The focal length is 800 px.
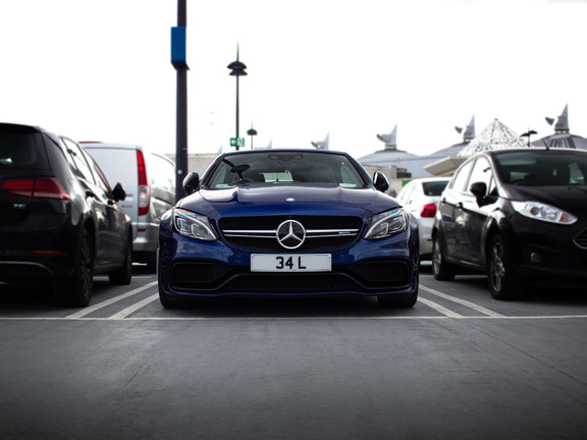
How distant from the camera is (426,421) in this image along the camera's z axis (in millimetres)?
3205

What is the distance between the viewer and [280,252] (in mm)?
5918

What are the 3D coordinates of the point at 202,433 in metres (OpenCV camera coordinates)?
(-0.35, 0.81, 3.03)

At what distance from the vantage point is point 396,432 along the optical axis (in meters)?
3.05

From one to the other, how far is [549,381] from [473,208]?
472cm

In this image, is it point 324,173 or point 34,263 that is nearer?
point 34,263

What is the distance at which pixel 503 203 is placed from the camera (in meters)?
7.63

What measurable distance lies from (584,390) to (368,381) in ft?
3.29

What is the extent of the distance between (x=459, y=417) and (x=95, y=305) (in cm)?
448

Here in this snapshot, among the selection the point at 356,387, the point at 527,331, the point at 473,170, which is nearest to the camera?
the point at 356,387

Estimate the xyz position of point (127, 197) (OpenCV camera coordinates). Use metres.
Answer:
(-2.26, -0.31, 10.91)

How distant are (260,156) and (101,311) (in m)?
2.11

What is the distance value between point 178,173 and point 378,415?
37.1 ft

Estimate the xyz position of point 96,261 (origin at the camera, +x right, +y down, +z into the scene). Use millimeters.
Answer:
(-1789, 374, 7251)

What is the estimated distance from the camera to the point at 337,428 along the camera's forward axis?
3102 millimetres

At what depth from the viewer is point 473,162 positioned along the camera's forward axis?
9.29m

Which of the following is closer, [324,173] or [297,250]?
[297,250]

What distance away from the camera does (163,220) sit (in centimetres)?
642

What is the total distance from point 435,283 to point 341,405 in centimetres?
621

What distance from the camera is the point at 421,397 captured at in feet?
11.8

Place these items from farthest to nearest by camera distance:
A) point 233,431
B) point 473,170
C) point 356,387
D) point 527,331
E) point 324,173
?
point 473,170 > point 324,173 > point 527,331 > point 356,387 > point 233,431

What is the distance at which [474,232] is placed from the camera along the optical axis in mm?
8343
